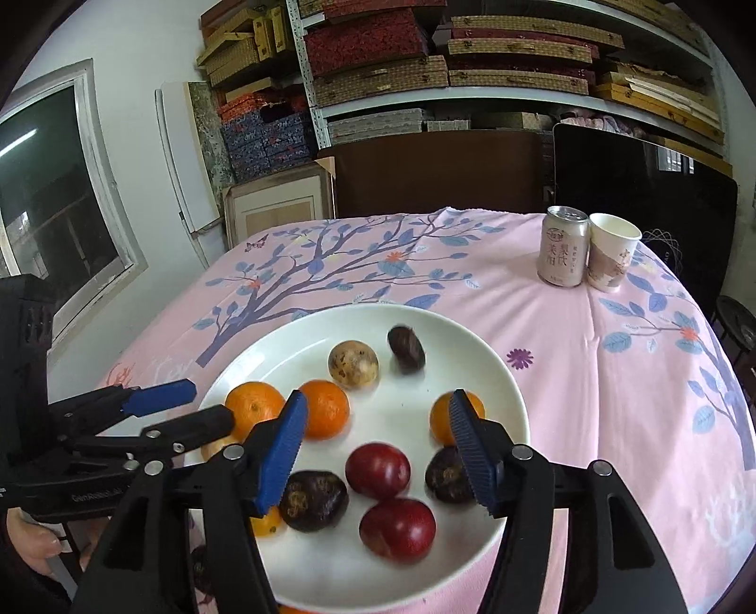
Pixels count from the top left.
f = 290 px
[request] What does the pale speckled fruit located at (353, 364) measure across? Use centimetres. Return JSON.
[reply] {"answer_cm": 4.0}
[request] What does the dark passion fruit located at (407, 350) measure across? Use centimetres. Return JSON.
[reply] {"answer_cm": 2.5}
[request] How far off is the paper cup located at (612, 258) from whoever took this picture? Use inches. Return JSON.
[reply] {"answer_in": 10.1}
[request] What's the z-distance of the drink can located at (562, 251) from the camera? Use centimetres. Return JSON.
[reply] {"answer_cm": 28.6}
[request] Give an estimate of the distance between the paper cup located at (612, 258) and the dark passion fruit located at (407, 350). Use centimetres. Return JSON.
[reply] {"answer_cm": 27.0}
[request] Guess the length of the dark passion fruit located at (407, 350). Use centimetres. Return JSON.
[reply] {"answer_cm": 4.4}
